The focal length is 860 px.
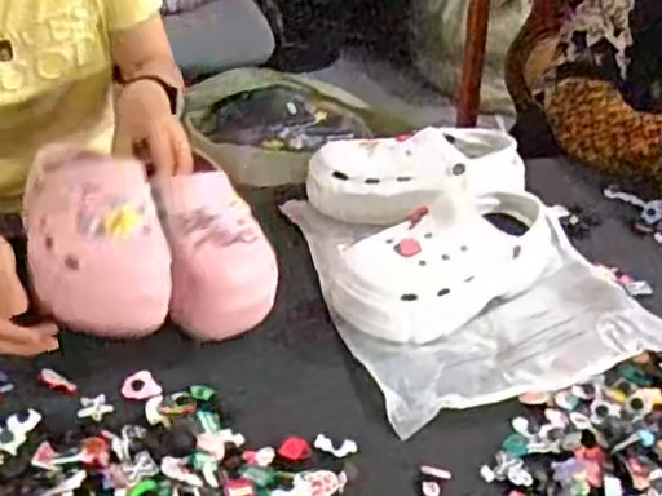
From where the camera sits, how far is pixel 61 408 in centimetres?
72.2

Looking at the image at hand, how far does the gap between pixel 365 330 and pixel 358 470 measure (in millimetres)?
159

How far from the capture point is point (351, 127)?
1.41 meters

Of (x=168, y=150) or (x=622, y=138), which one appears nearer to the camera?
(x=168, y=150)

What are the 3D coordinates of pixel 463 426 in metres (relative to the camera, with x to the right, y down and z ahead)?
(0.115, 0.156, 0.749)

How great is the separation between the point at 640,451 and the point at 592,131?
526mm

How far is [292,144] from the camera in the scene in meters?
1.36

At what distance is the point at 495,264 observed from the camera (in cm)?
84.6

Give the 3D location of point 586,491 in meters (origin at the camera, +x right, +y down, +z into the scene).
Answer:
(0.207, 0.198, 0.699)

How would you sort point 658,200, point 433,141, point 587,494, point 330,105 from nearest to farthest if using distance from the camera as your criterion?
point 587,494
point 433,141
point 658,200
point 330,105

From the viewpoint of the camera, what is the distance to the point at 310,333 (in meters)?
0.83

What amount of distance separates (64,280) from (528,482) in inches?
16.42

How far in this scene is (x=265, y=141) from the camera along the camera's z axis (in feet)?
4.49

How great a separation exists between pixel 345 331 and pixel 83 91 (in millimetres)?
488

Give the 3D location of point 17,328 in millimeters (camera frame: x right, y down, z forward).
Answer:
(-261, 67, 723)

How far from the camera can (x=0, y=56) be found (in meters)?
0.98

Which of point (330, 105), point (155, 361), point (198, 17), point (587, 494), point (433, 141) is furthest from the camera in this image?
point (198, 17)

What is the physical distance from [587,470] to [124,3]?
2.383 ft

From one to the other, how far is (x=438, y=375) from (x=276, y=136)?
69.7 centimetres

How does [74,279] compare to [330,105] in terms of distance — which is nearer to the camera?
[74,279]

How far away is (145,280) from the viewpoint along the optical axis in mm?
748

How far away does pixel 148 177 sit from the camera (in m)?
0.82

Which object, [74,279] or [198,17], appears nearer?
[74,279]
